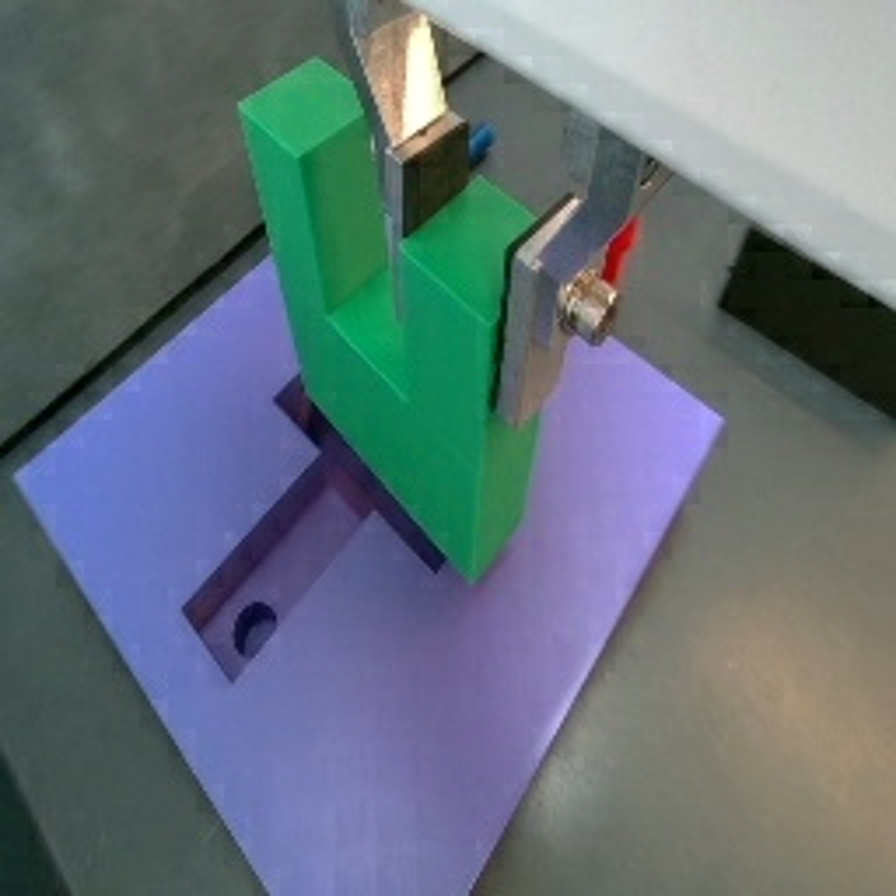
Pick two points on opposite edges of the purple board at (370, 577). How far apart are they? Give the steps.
Actual size ≈ 23.7 cm
Opposite edges: (80, 419), (575, 689)
Size in the image = sqrt((575 - 80)^2 + (689 - 419)^2) = 564 px
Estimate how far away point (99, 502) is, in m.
0.236
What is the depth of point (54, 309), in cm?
32.2
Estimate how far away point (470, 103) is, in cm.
46.9
